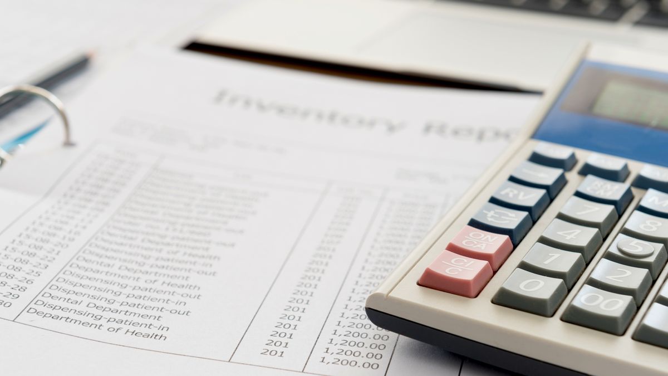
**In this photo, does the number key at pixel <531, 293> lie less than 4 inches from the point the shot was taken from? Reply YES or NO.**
NO

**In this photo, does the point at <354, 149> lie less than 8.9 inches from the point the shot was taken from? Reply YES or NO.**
NO

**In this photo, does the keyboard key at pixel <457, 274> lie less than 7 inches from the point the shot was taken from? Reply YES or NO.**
NO

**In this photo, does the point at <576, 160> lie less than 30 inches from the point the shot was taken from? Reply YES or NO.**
YES

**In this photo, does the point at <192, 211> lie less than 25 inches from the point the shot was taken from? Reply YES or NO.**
YES

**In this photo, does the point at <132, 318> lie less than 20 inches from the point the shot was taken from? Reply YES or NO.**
YES

